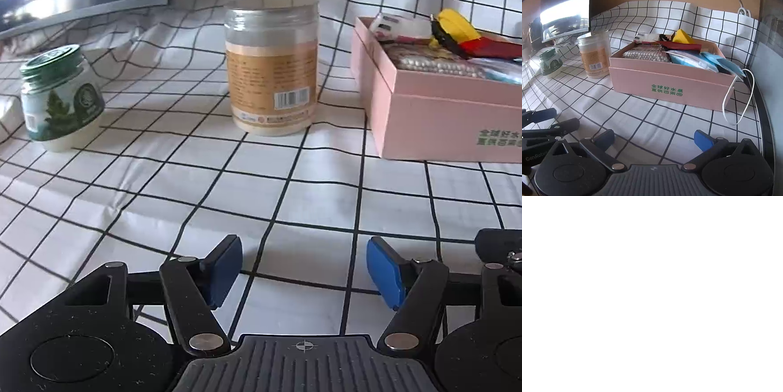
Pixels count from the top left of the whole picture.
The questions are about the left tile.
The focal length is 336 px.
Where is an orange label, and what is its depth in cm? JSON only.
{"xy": [270, 66], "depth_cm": 23.7}
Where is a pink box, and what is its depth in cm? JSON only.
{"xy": [479, 121], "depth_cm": 22.5}
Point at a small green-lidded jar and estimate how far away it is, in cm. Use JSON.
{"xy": [60, 98], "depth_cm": 22.2}
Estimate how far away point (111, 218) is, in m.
0.180
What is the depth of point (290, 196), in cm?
20.2
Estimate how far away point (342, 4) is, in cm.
42.8
